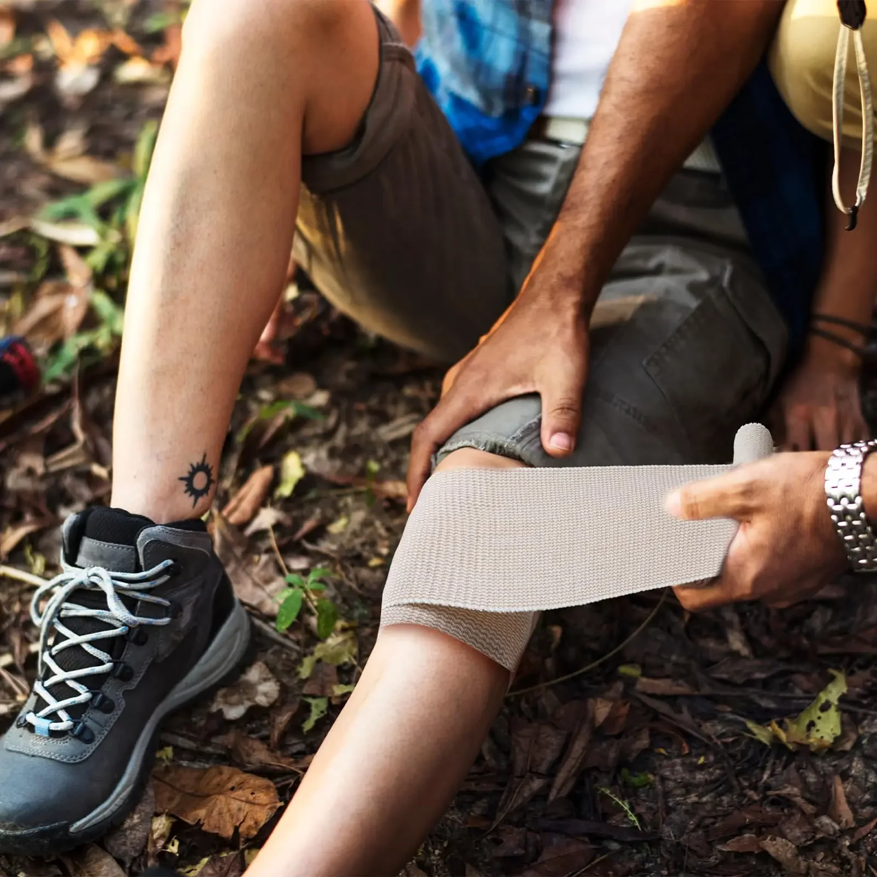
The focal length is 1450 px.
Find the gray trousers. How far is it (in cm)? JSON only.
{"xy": [491, 239], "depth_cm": 131.4}
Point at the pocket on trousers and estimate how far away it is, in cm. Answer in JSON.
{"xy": [720, 364], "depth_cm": 119.6}
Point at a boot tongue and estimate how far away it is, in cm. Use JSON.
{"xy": [114, 558], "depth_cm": 111.1}
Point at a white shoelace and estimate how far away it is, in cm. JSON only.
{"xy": [86, 641], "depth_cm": 111.8}
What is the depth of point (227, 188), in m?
1.14
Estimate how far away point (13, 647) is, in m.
1.30
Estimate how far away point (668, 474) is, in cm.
106.1
